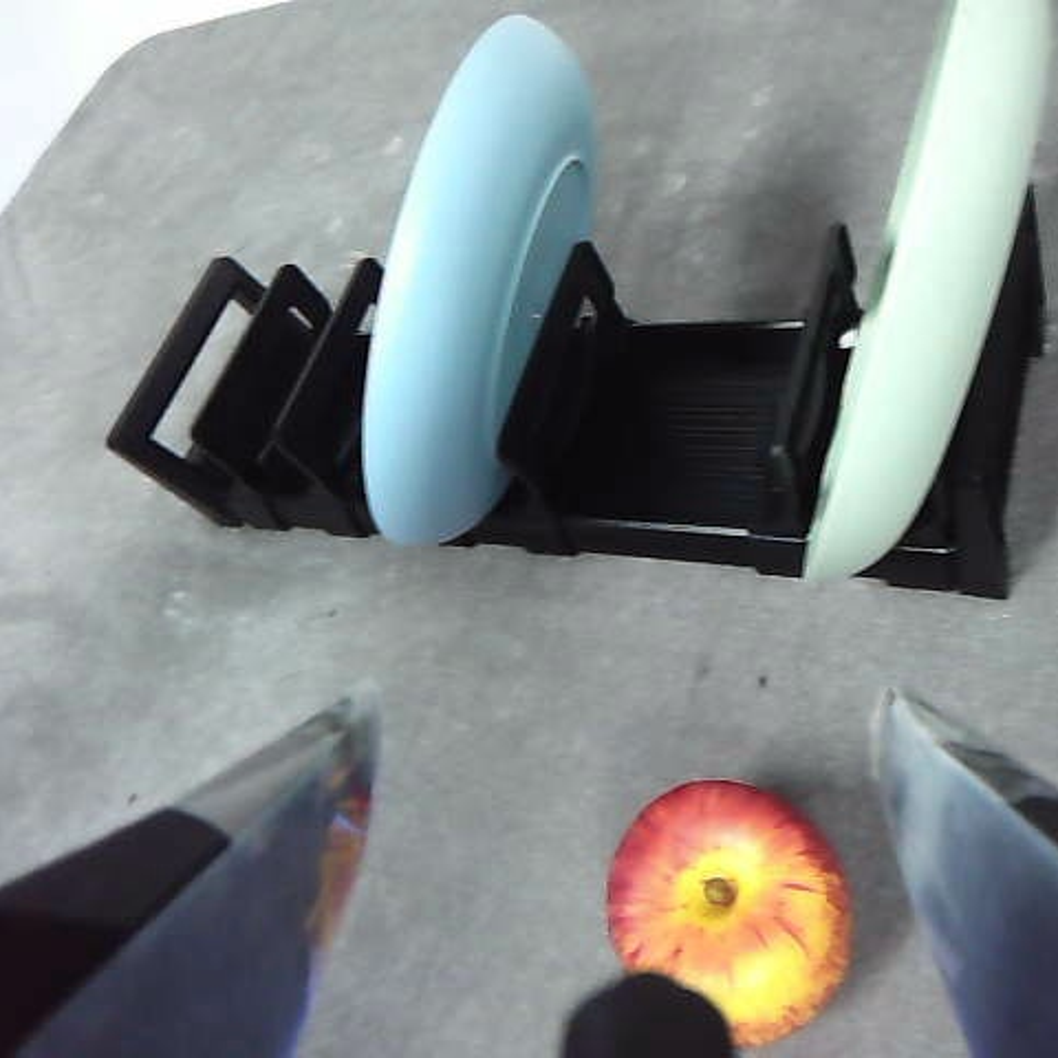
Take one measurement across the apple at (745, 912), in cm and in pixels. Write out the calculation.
Physical size: about 7.1 cm
Edges: (628, 833), (842, 978)
Size in pixels = sqrt((842 - 628)^2 + (978 - 833)^2) = 258 px
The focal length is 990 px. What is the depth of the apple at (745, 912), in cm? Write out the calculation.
Depth = focal length * physical size / size in pixels = 990 * 7.1 / 258 = 27.2 cm
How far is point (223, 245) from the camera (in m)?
0.680
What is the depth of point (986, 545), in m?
0.328
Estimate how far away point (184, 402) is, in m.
0.608
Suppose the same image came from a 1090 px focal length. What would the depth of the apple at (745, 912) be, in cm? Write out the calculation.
Depth = focal length * physical size / size in pixels = 1090 * 7.1 / 258 = 30.0 cm
